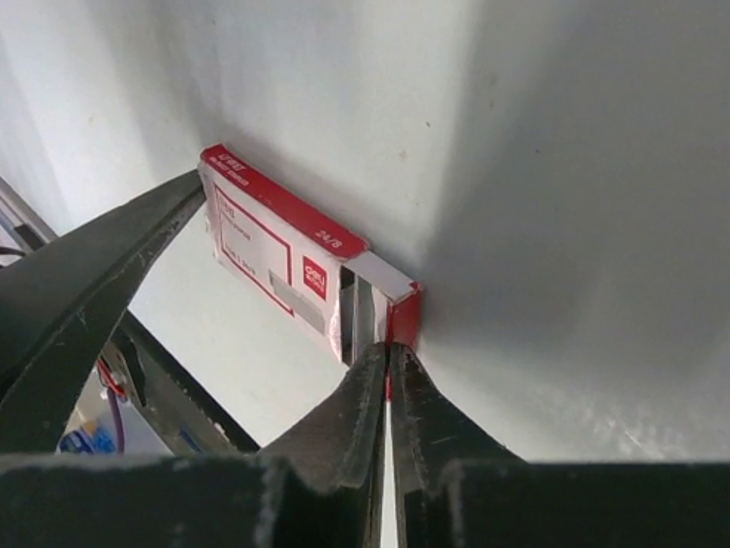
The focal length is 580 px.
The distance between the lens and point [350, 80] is 12.8cm.
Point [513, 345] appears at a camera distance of 12.5cm.
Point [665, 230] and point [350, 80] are 7.4cm apart.
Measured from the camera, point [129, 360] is 39.8cm away.
